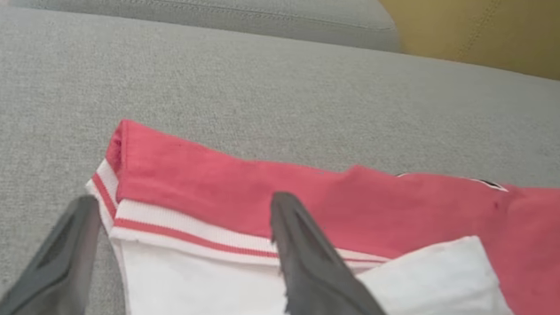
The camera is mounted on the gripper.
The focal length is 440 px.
- What's the z-distance of the spot at column 132, row 169 from the camera (centimeters)?
= 17
- Depth estimate for the spot at column 47, row 136, please. Give it in centimeters.
= 20
- Find the distance between the spot at column 441, row 122 and the camera. Give it in centimeters.
= 35
- Give me the range from the camera to the spot at column 164, row 154. Give it in centimeters.
= 18
- which one closer to camera, the spot at column 86, row 135 or the spot at column 423, row 12?
= spot at column 86, row 135
- distance from camera to the spot at column 239, row 292 (centimeters)?
= 16
- What's the distance between the spot at column 423, row 12 and the spot at column 441, row 122 (centimeters)?
= 44
